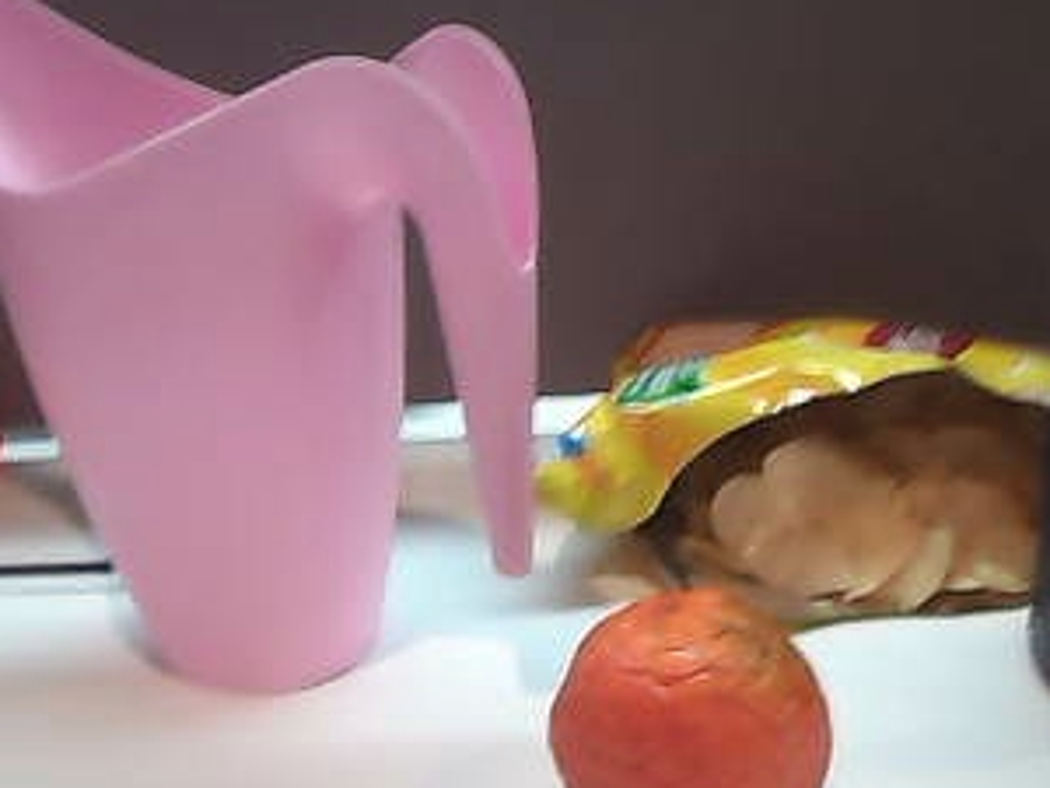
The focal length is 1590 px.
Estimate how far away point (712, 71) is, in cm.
64.4
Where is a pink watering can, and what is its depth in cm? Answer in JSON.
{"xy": [239, 348], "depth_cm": 48.1}
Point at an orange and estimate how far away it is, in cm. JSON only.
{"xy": [694, 733], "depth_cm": 39.7}
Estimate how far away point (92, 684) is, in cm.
57.4
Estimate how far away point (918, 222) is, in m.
0.656
